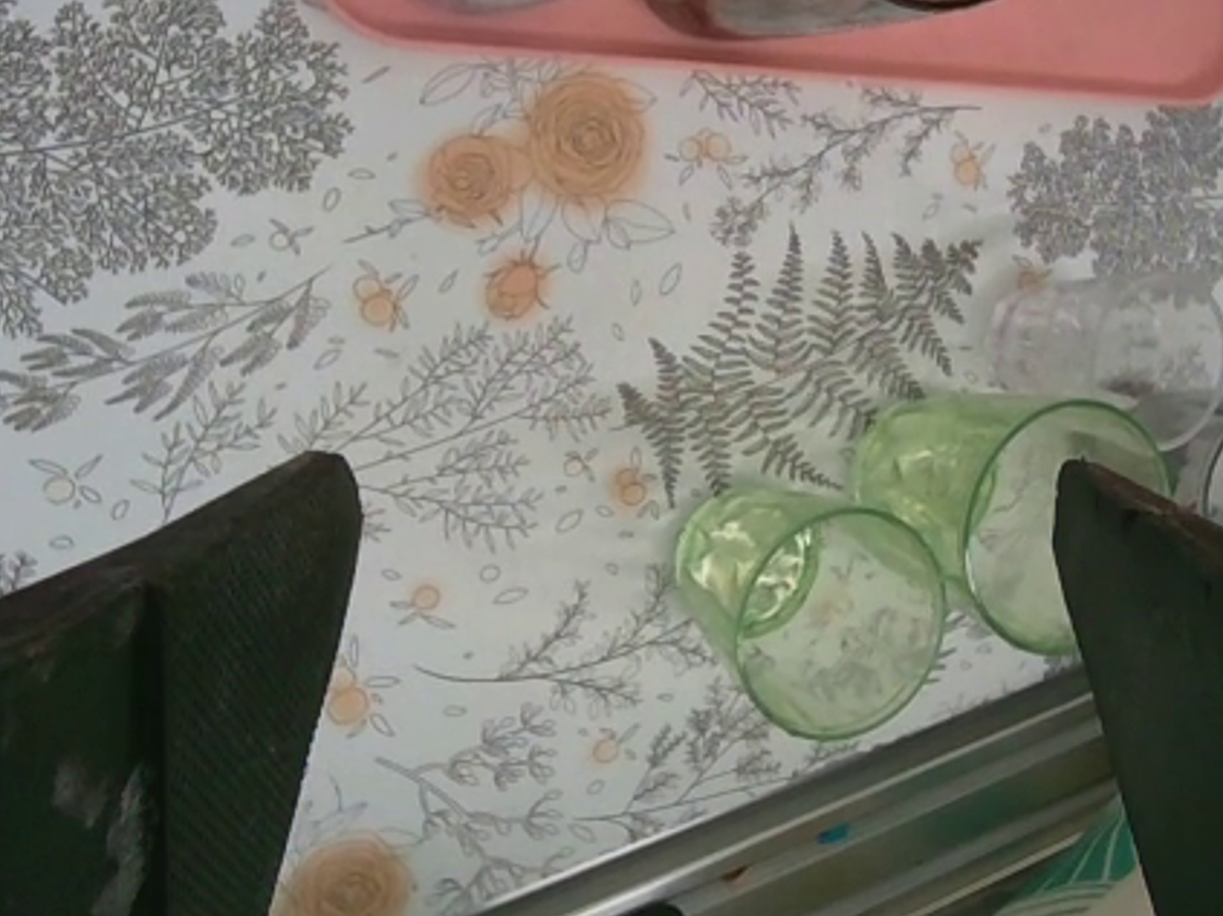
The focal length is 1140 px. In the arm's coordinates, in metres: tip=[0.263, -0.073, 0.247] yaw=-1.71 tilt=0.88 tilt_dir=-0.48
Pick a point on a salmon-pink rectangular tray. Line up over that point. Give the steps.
Salmon-pink rectangular tray: at (1137, 4)
Spot straight below the gripper: (440, 358)
Error right in the picture ≈ 0.283 m
Error up in the picture ≈ 0.138 m
Picture right, in the arm's axes = (cos(yaw), sin(yaw)) = (cos(-1.71), sin(-1.71)) = (-0.139, -0.990)
Picture up, in the arm's axes = (-sin(yaw), cos(yaw)) = (0.990, -0.139)
Move = error right × picture right + error up × picture up = 0.283 × (-0.139, -0.990) + 0.138 × (0.990, -0.139) = (0.097, -0.299) m
New position = tip + move = (0.263, -0.073) + (0.097, -0.299) = (0.360, -0.372) m
Distance to move = √(0.097² + (-0.299)²) = 0.314 m
Lined up before the move (within 0.02 m)? 0.314 ≥ 0.02, so no
